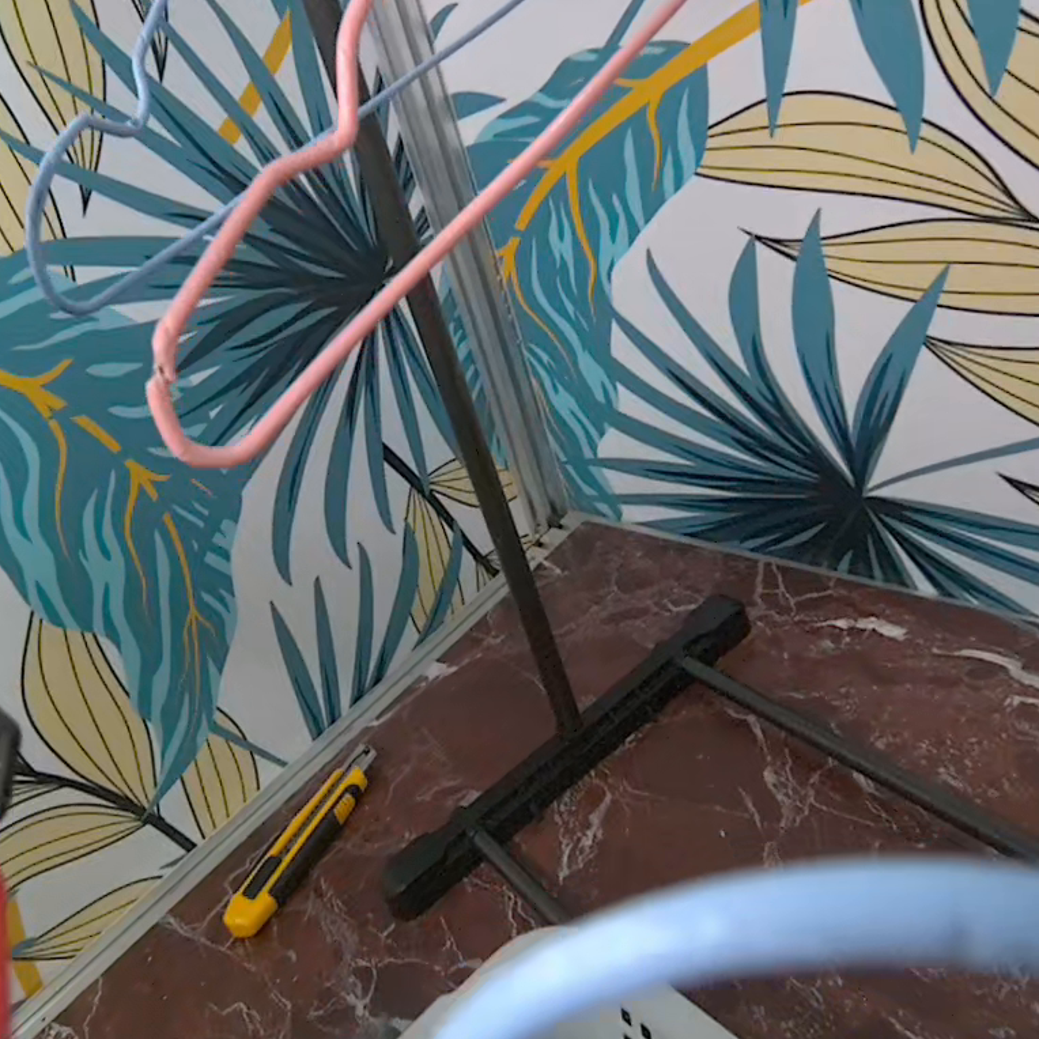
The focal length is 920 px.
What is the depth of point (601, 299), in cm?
73.7
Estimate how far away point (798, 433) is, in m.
0.66
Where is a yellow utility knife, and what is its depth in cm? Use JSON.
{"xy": [312, 828], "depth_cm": 63.9}
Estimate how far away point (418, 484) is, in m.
0.84
